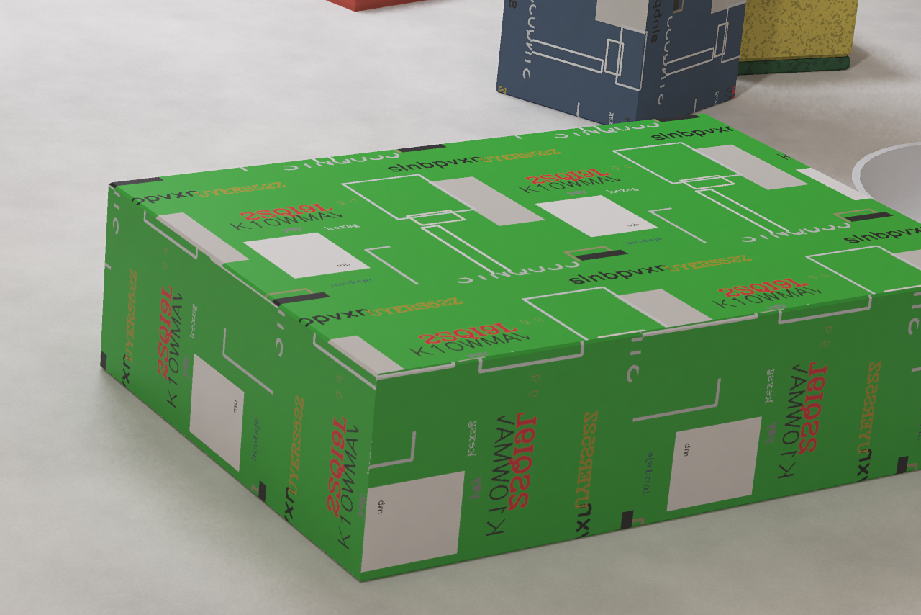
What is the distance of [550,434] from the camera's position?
34.45 inches

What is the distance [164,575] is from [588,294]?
15.2 centimetres

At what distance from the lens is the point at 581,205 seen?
0.978 meters

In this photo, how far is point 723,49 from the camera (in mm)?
1296

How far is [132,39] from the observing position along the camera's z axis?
1321 mm

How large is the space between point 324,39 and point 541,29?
0.390 ft

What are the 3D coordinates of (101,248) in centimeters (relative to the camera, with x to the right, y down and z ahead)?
(-12.7, -2.1, 108.3)

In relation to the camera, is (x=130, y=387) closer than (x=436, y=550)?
No

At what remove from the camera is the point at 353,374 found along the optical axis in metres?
0.845

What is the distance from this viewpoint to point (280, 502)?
35.05 inches

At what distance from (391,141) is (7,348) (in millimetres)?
271

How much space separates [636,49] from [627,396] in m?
0.384

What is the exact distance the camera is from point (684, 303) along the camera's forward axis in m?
0.905

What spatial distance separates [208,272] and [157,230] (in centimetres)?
3.4

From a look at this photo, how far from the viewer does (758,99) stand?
1319 mm

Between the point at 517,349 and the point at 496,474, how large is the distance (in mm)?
37

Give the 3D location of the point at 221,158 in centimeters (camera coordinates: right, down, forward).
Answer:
(-9.2, -5.8, 118.6)

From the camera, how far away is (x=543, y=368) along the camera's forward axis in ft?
2.837

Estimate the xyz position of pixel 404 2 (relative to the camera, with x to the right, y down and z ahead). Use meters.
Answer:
(-0.026, -0.140, 1.411)

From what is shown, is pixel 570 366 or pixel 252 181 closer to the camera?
pixel 570 366

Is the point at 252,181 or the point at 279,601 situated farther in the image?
the point at 252,181
